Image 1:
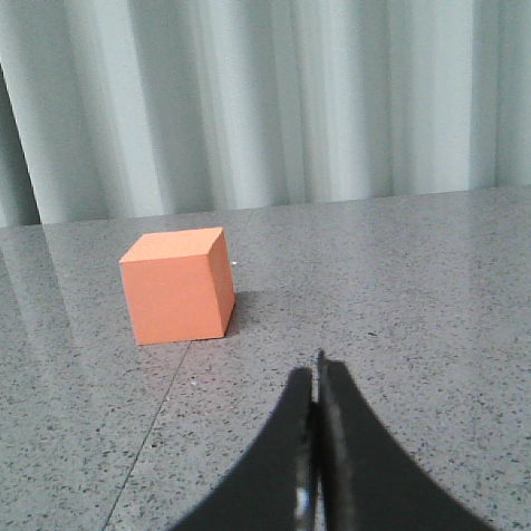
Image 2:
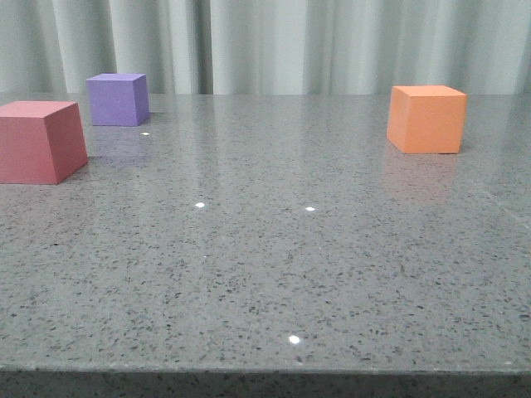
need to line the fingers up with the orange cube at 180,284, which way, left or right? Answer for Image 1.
left
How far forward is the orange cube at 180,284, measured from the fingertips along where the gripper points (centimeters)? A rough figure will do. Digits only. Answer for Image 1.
24
